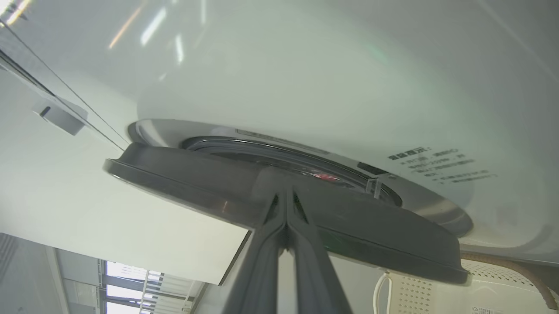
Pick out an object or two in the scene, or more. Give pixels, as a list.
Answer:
- door (183, 179)

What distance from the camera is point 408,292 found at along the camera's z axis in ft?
1.500
